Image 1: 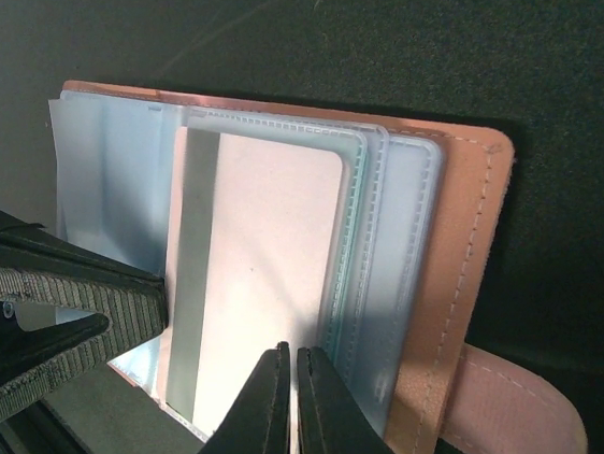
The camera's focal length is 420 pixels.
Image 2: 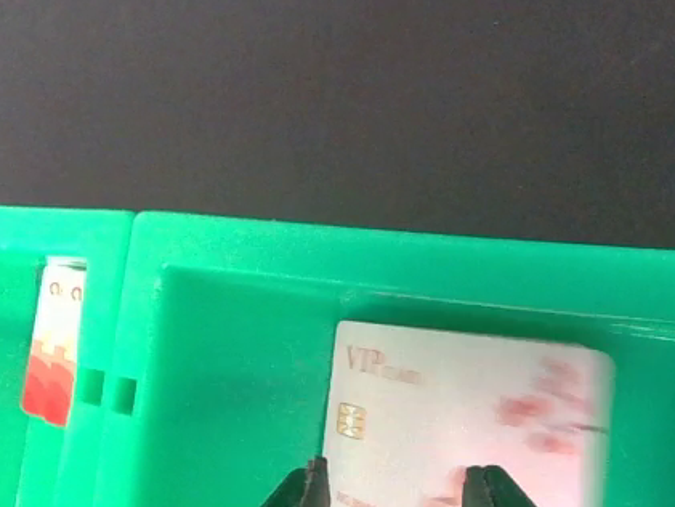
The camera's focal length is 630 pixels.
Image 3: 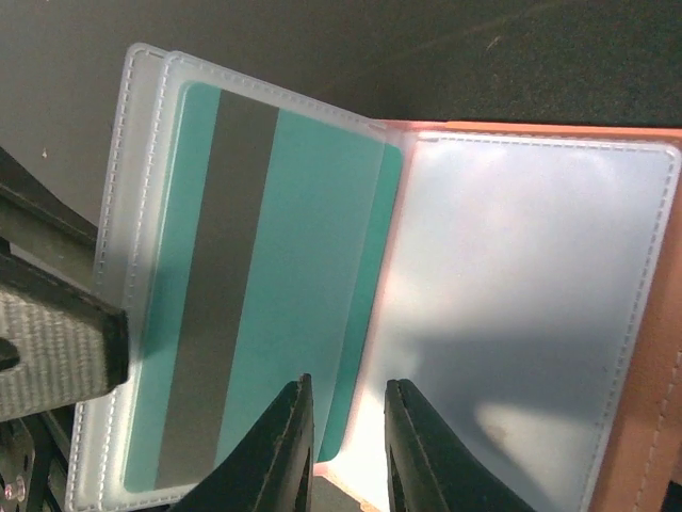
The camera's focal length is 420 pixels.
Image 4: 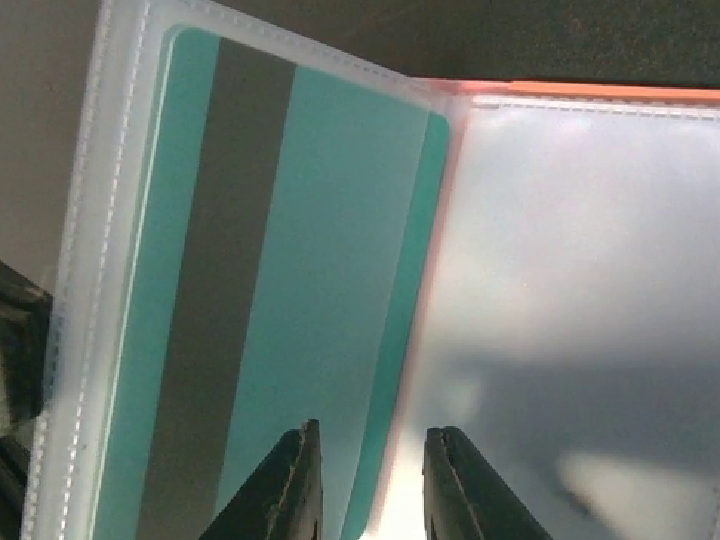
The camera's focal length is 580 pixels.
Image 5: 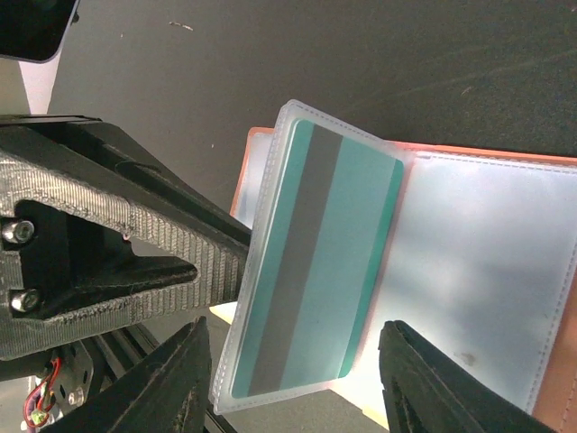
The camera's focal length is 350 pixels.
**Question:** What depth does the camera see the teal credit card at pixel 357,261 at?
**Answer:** 125 millimetres.

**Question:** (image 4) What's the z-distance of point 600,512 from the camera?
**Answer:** 90 millimetres.

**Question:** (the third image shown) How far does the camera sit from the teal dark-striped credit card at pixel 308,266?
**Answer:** 97 millimetres.

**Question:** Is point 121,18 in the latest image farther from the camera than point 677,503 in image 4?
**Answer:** Yes.

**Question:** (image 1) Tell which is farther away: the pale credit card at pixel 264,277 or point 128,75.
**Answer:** Point 128,75.

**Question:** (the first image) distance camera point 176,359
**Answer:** 126 millimetres.

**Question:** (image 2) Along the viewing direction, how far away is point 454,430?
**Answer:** 154 millimetres.

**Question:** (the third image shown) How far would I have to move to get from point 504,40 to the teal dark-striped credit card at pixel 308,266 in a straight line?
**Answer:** 70 millimetres.

